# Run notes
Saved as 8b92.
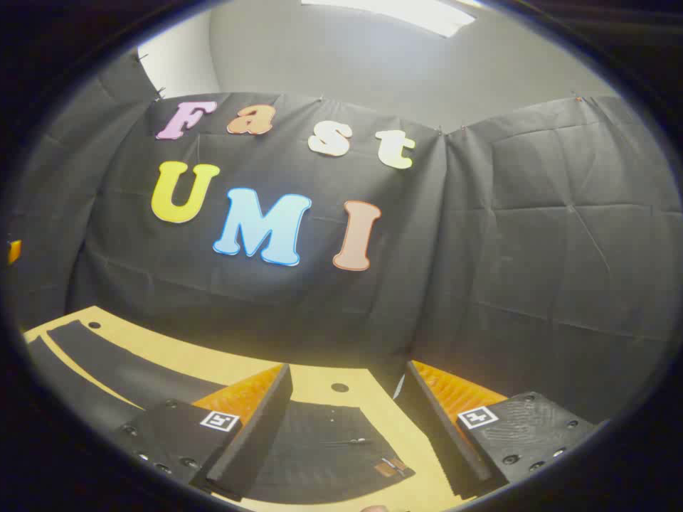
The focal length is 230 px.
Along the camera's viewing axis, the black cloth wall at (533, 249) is 0.470 m out.
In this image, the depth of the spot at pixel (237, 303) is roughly 0.757 m.
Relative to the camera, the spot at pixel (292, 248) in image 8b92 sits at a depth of 0.815 m.
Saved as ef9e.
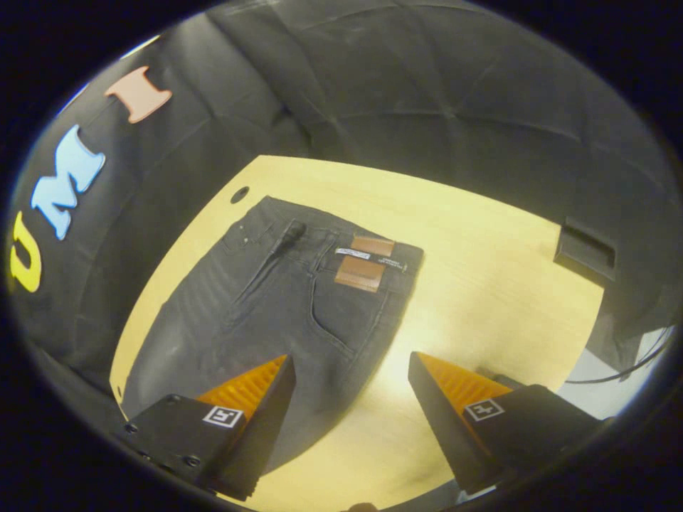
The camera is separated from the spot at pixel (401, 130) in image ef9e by 0.462 m.
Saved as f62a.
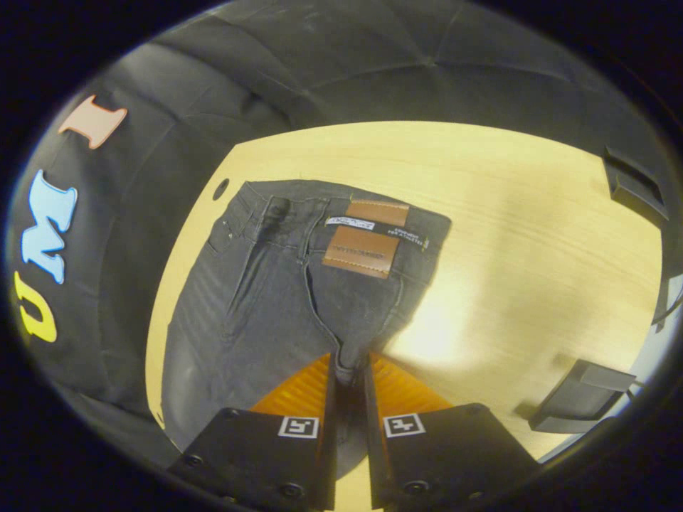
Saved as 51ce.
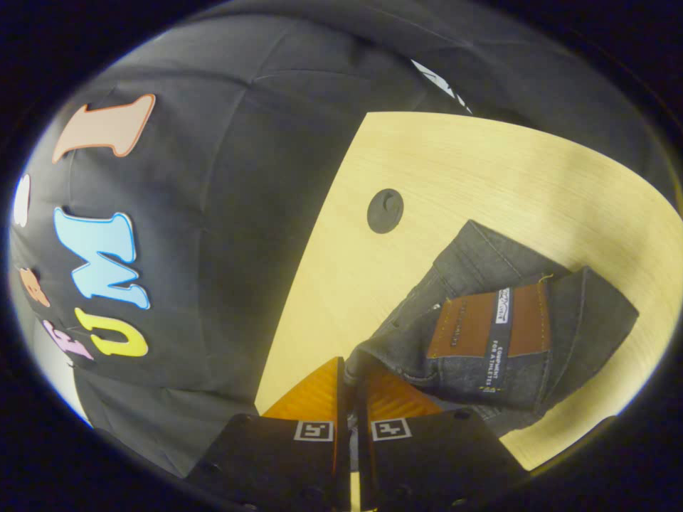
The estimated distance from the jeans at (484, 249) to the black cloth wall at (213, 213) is 0.466 m.
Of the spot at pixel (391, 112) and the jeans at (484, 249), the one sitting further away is the spot at pixel (391, 112).
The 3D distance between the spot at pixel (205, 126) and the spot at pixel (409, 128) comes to 0.373 m.
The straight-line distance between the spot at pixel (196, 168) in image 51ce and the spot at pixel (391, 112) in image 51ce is 0.371 m.
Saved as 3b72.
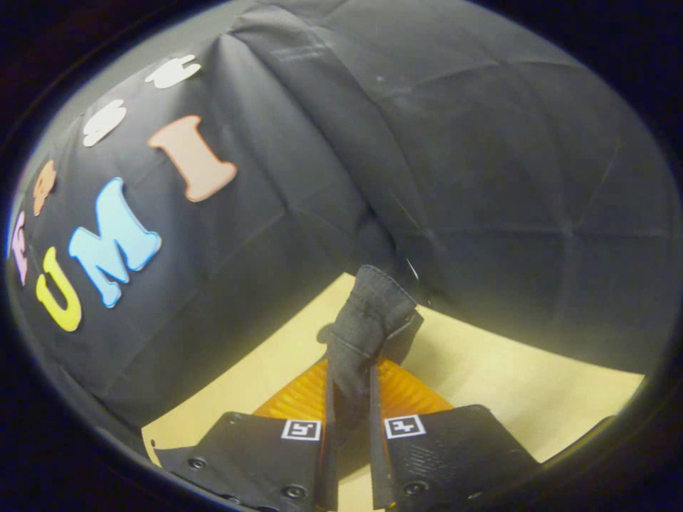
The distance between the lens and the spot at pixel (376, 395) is 0.079 m.
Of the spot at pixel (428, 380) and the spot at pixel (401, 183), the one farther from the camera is the spot at pixel (401, 183).
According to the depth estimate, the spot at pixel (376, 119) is 0.401 m from the camera.
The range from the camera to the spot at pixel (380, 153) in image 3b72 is 0.472 m.
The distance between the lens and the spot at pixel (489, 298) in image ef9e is 0.164 m.
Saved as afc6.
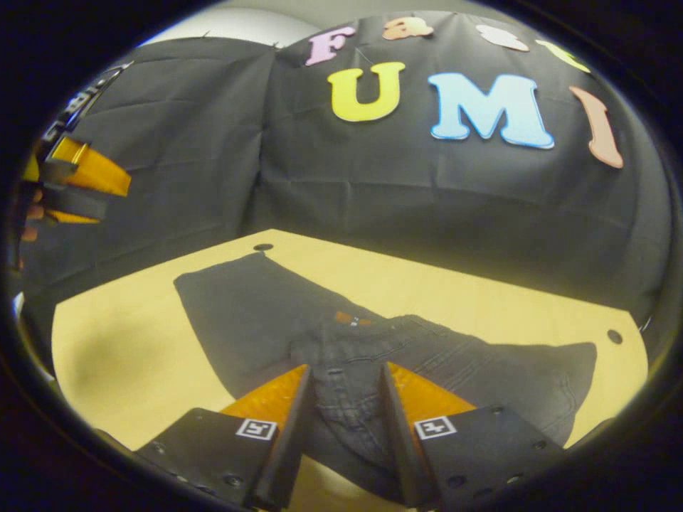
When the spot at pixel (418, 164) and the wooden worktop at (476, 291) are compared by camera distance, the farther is the spot at pixel (418, 164).
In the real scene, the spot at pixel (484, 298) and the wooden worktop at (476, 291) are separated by 0.030 m, point to point.
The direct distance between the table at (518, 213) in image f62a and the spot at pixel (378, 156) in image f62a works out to 0.144 m.
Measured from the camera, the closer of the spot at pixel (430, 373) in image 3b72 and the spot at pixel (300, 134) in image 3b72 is the spot at pixel (430, 373) in image 3b72.
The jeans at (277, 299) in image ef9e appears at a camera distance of 0.222 m.
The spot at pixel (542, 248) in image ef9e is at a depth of 0.162 m.
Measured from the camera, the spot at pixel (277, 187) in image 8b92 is 0.844 m away.
